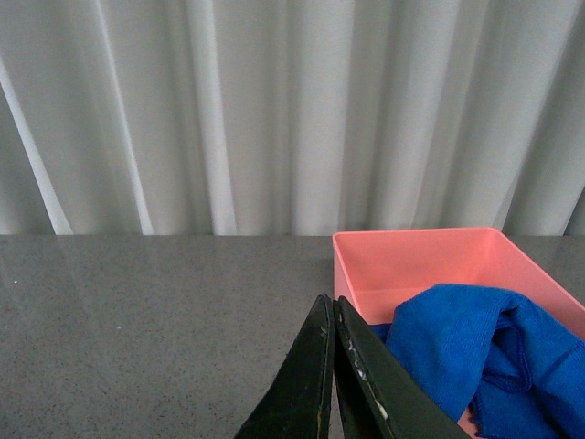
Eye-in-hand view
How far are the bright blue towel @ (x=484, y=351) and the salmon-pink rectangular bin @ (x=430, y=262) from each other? Best guess: 220 mm.
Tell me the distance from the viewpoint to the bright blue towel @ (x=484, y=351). About 340 mm.
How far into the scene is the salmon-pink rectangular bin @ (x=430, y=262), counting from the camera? Somewhere near 549 mm.
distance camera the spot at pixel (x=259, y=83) Maybe 579 mm.
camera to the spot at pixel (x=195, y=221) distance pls Somewhere near 740 mm.
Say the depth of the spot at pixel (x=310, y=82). Roughly 567 mm.
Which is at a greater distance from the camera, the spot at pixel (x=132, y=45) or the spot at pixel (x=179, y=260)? It would be the spot at pixel (x=179, y=260).
